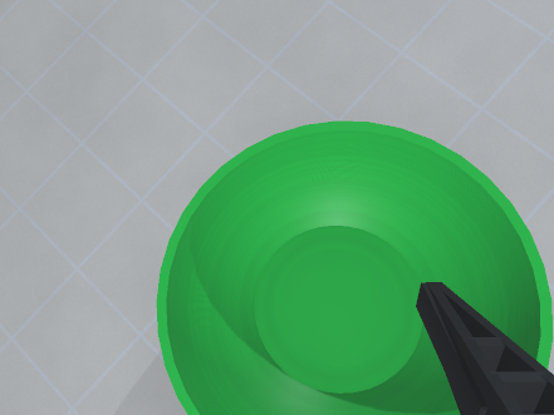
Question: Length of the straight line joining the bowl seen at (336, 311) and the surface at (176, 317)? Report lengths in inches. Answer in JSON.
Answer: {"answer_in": 2.3}

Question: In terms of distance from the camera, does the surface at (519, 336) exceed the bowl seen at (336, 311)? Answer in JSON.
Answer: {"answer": false}

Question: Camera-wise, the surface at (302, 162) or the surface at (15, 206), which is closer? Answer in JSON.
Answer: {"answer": "surface at (302, 162)"}

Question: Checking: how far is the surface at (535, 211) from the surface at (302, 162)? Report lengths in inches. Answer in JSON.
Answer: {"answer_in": 3.4}

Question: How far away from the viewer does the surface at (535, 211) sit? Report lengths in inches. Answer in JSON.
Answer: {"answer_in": 7.4}

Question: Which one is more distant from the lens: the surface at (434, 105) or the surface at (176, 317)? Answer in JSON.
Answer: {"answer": "surface at (434, 105)"}

